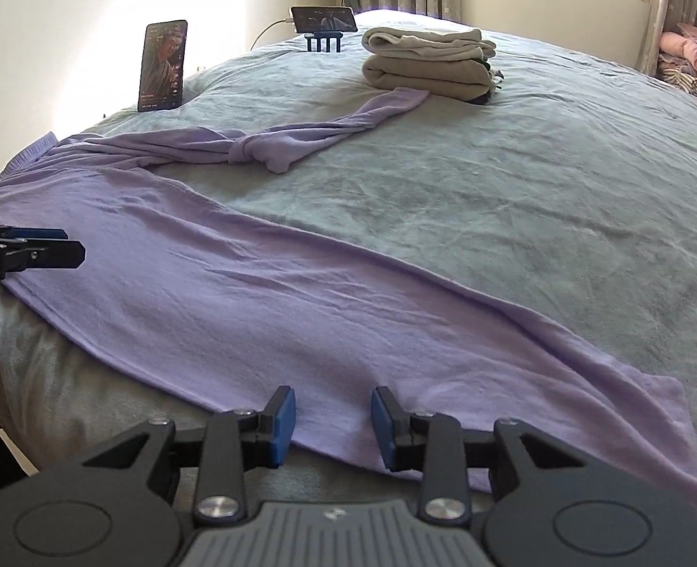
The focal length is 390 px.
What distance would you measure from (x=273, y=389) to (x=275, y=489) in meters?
0.05

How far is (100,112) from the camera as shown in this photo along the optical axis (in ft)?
3.43

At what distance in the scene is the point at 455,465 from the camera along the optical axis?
6.9cm

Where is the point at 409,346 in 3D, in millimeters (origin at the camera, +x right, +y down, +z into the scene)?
(30, 31, 187)

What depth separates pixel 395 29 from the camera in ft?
1.55

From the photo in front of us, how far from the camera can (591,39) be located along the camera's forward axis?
1.73 meters

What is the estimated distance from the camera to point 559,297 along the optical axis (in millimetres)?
213

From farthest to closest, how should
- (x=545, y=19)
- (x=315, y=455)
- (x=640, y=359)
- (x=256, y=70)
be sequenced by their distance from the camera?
(x=545, y=19), (x=256, y=70), (x=640, y=359), (x=315, y=455)

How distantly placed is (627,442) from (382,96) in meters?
0.45

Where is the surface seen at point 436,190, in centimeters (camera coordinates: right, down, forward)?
(7.3, -7.7, 30.8)

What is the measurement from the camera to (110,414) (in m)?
0.16

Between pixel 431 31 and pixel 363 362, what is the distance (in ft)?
1.71

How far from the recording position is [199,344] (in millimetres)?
190

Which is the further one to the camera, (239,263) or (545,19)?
(545,19)

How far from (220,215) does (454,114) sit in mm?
331

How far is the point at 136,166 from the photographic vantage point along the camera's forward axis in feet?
1.19

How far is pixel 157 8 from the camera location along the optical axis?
1077 millimetres

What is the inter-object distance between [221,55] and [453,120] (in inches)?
61.48

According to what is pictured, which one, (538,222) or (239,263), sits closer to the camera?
(239,263)

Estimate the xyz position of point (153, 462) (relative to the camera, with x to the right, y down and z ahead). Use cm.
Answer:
(-3.9, 3.6, 6.5)

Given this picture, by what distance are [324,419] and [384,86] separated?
52.1 centimetres

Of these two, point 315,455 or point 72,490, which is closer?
point 72,490

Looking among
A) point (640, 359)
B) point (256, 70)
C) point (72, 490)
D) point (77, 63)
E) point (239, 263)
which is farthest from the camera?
point (77, 63)
